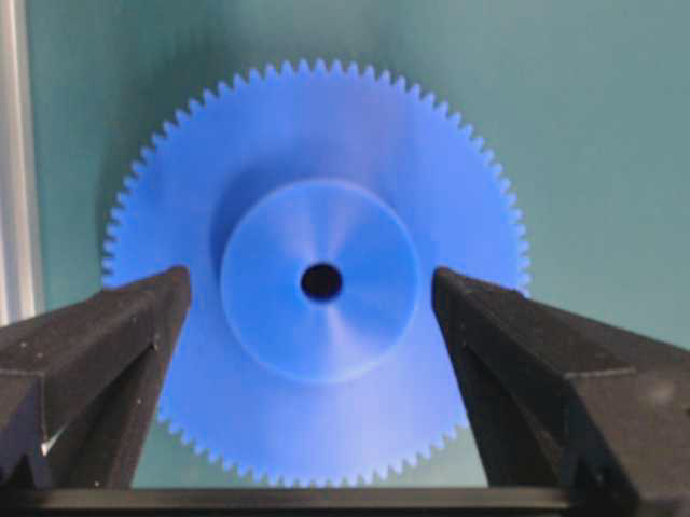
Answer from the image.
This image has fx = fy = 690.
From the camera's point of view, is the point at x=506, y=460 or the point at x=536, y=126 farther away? The point at x=536, y=126
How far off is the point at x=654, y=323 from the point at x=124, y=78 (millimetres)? 183 millimeters
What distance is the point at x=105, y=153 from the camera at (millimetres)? 211 millimeters
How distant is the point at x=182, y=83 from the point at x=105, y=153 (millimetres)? 32 millimeters
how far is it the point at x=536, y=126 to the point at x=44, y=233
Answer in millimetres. 157 millimeters
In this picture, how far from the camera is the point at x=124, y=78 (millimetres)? 211 millimeters
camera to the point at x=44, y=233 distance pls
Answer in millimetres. 209 millimeters
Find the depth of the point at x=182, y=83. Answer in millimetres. 213 millimeters
